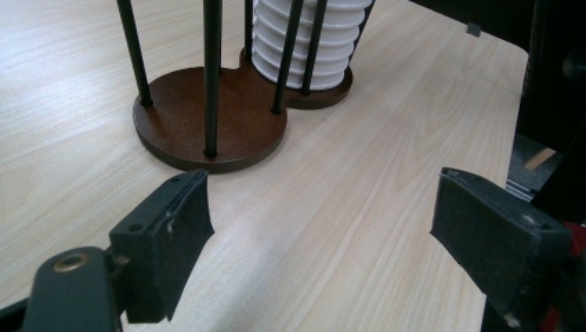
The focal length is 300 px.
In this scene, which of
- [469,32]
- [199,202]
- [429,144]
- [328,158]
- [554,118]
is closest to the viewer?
[199,202]

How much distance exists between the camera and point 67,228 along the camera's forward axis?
153 millimetres

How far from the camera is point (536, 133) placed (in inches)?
53.11

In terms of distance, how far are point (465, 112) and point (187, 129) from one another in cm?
27.2

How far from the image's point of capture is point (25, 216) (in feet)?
0.504

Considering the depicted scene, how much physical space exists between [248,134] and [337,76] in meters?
0.104

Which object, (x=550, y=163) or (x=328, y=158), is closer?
(x=328, y=158)

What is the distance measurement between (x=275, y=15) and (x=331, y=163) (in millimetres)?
114

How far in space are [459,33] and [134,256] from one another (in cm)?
53.1

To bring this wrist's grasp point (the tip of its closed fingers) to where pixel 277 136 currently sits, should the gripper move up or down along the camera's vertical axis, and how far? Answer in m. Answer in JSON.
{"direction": "up", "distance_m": 0.029}

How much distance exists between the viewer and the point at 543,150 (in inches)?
53.71

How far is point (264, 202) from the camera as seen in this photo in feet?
0.614

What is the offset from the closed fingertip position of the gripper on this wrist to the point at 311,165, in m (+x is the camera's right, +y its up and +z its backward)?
(0.004, 0.008, -0.102)

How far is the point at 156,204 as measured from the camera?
0.267 ft

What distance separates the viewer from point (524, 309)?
0.203ft

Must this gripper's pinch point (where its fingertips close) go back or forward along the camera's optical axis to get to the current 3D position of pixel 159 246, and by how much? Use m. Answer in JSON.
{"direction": "back", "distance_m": 0.042}

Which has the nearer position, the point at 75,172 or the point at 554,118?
the point at 75,172

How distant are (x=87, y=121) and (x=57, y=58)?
81 mm

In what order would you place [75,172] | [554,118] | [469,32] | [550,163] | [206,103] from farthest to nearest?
[550,163] > [554,118] > [469,32] > [75,172] > [206,103]

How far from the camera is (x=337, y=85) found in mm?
269

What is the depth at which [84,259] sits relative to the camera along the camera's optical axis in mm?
64

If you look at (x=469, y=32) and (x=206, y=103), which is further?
(x=469, y=32)

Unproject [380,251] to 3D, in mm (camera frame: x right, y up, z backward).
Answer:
(53, -51, -181)

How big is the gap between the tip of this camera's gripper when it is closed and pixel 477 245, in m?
0.056

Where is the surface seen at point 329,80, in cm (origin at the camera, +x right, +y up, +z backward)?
(3.1, 7.2, -25.5)

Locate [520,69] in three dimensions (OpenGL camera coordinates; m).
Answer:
(0.315, 0.134, -0.413)

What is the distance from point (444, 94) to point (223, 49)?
9.35 inches
